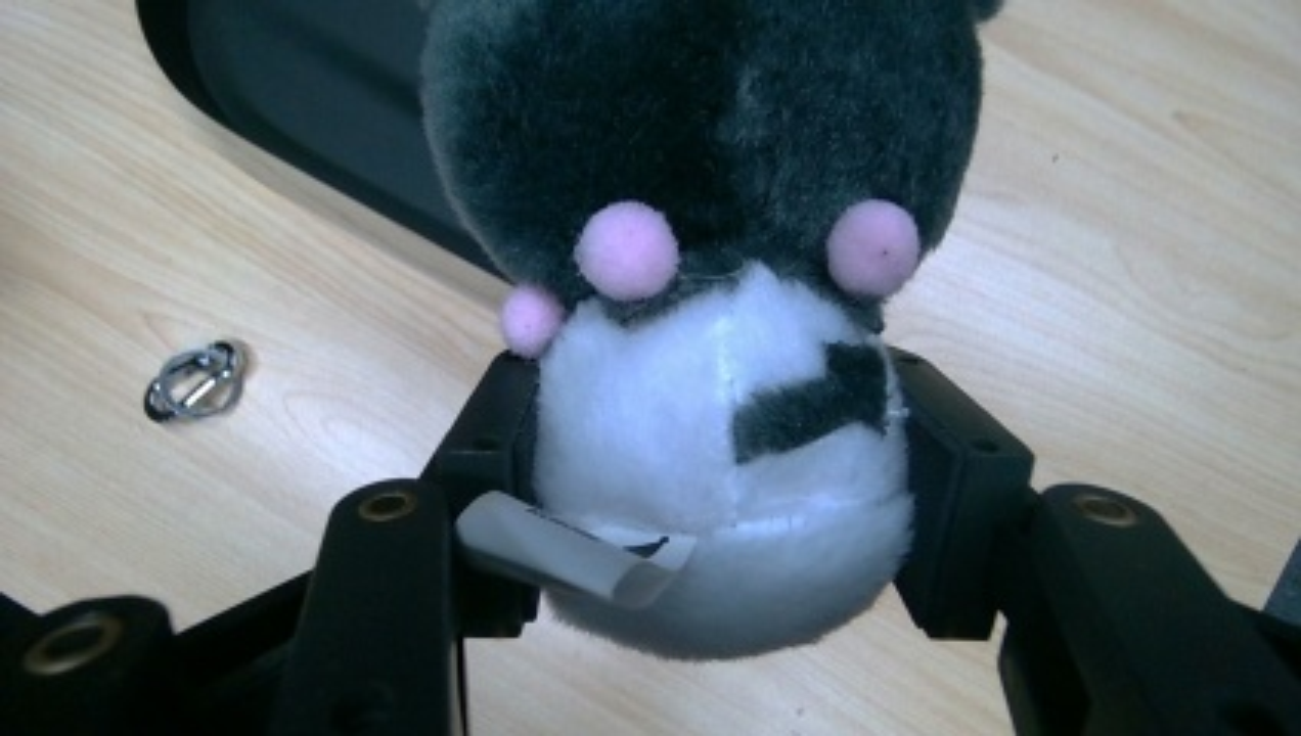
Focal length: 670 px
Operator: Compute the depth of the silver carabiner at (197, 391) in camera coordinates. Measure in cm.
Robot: Around 29.1 centimeters
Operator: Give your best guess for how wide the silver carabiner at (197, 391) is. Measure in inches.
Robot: Around 1.1 inches
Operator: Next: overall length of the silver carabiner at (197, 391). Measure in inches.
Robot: Around 1.9 inches
